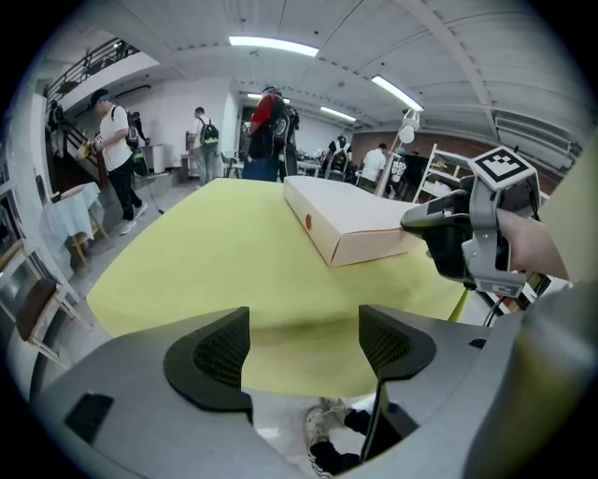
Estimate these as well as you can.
table pixel: (215, 243)
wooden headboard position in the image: No wooden headboard visible
distant one of pixel (247, 210), pixel (316, 306): Pixel (247, 210)
sensor-to-pixel (266, 259) distance: 19.4 centimeters
